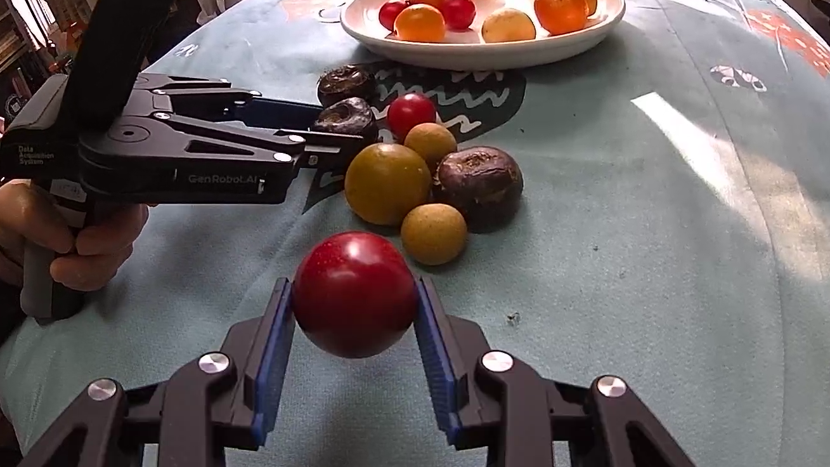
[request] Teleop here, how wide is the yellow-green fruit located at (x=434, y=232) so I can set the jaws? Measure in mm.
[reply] Approximately 26mm.
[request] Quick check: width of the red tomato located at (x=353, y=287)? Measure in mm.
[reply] 35mm wide.
